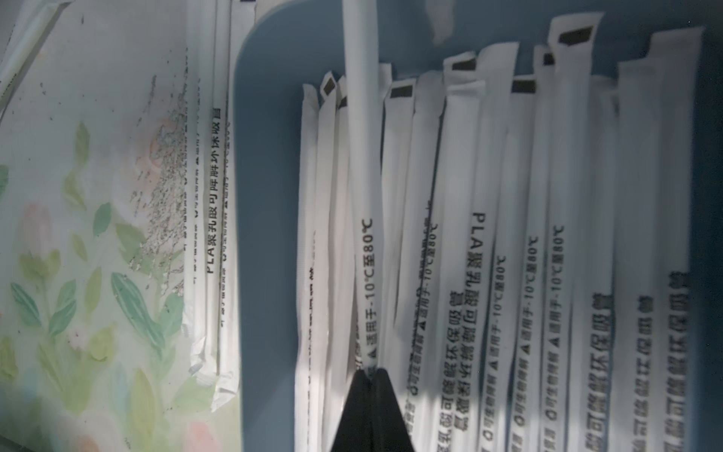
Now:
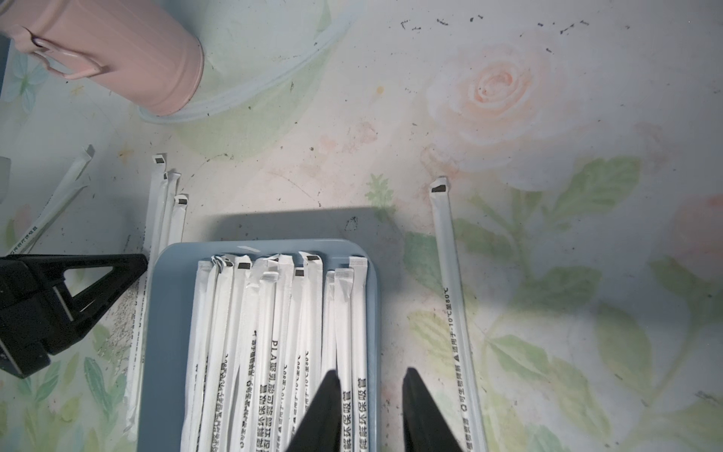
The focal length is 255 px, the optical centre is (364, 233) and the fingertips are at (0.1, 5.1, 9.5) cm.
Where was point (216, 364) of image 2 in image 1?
[354, 263]
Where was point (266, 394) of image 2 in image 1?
[463, 307]
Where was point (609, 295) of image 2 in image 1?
out of view
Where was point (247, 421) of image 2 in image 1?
[422, 353]
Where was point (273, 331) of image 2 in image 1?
[475, 194]
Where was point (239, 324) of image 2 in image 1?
[394, 191]
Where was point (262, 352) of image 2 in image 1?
[452, 236]
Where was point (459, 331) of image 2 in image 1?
out of view
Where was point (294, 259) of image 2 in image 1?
[519, 53]
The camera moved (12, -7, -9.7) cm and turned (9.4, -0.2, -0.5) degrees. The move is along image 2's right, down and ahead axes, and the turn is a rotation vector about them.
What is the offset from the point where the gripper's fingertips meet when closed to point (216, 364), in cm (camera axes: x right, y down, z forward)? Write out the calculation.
Same point in image 1: (354, 263)
Lens distortion: small
With the camera's turn undone = (354, 263) rotated by (-9.4, 0.2, 0.5) degrees = (354, 307)
Shift in x = 354 − 216 = 138 px
Pixels from centre = 354 − 364 = -10 px
Depth = (focal length × move right − pixels from centre × move ahead) ÷ shift = (255 × 12 − (-10) × (-9.7)) ÷ 138 = (3060 − 97) ÷ 138 = 2963 ÷ 138 = 21.5 cm
Right of the camera ≈ -12.6 cm
Down from the camera ≈ 10.3 cm
From the fingertips = (right, down, depth) − fingertips = (-12.6, 10.3, 21.5) − (0.1, 5.1, 9.5) = (-12.7, 5.2, 12.0) cm
Would closing now pinch that exact spot? no
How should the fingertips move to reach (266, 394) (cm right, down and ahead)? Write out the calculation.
Same point in image 1: (463, 307)
Lens distortion: small
With the camera's turn undone = (463, 307) rotated by (-9.4, 0.2, 0.5) degrees = (470, 356)
Shift in x = 470 − 266 = 204 px
Pixels from centre = 470 − 364 = 106 px
Depth = (focal length × move right − pixels from centre × move ahead) ÷ shift = (255 × 12 − 106 × (-9.7)) ÷ 204 = (3060 − (-1028.2)) ÷ 204 = 4088.2 ÷ 204 = 20.0 cm
Right of the camera ≈ -7.7 cm
Down from the camera ≈ 11.8 cm
From the fingertips = (right, down, depth) − fingertips = (-7.7, 11.8, 20.0) − (0.1, 5.1, 9.5) = (-7.8, 6.7, 10.5) cm
Would closing now pinch that exact spot? no
